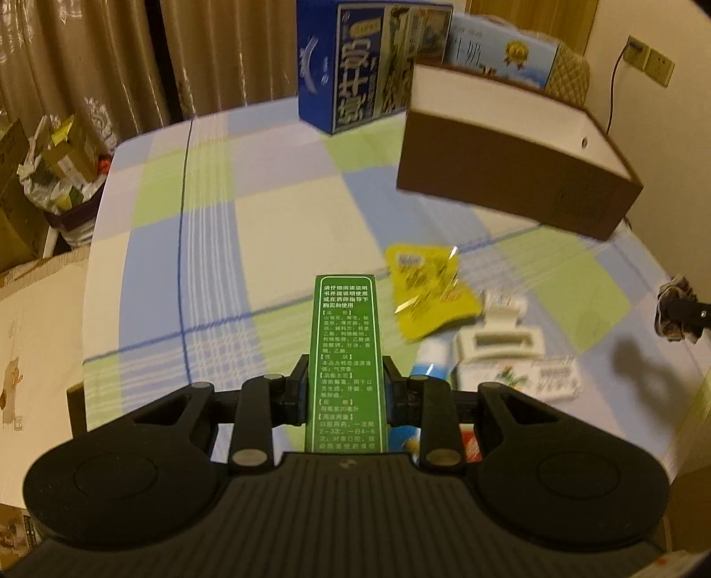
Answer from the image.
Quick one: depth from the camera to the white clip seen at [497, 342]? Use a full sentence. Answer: In camera coordinates, the white clip seen at [497, 342] has a depth of 27.3 centimetres.
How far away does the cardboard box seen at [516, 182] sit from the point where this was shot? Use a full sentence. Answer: The distance from the camera to the cardboard box seen at [516, 182] is 36.4 centimetres.
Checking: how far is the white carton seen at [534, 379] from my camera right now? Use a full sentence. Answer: The distance from the camera to the white carton seen at [534, 379] is 23.3 centimetres.
